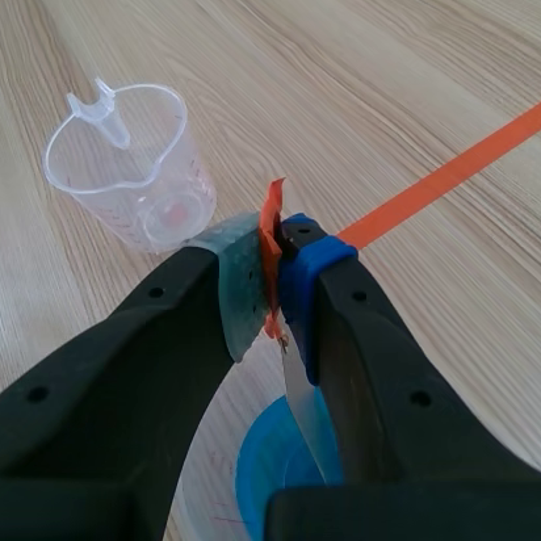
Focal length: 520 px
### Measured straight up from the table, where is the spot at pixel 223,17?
approx. 0.000 metres

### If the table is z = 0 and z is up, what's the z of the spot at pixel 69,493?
approx. 0.237 metres

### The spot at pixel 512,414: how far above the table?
approx. 0.000 metres

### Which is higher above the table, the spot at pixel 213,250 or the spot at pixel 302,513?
the spot at pixel 302,513

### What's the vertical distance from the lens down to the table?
approx. 0.282 metres

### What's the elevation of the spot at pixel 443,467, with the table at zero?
approx. 0.220 metres

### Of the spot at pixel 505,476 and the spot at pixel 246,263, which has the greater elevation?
the spot at pixel 505,476

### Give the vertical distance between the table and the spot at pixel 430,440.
approx. 0.218 metres

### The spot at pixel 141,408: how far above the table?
approx. 0.209 metres

